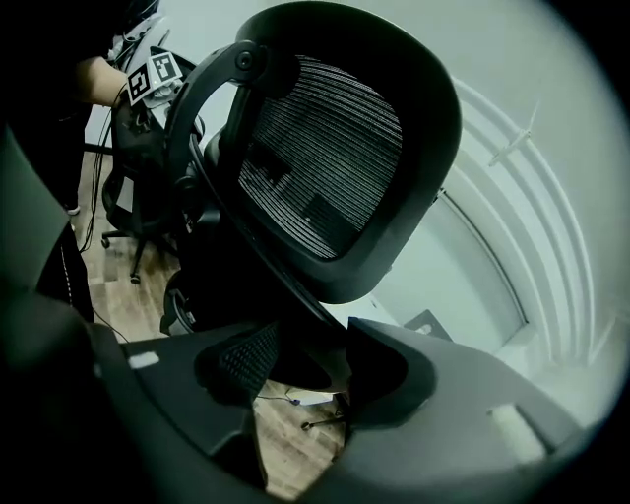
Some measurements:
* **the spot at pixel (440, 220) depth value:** 102 centimetres
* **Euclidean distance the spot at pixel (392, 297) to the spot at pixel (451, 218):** 86 centimetres
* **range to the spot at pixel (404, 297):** 118 centimetres
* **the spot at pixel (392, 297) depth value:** 123 centimetres
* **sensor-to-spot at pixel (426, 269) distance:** 109 centimetres
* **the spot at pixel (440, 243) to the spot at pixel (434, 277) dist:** 29 centimetres
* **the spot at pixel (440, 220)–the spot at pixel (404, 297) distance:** 74 centimetres
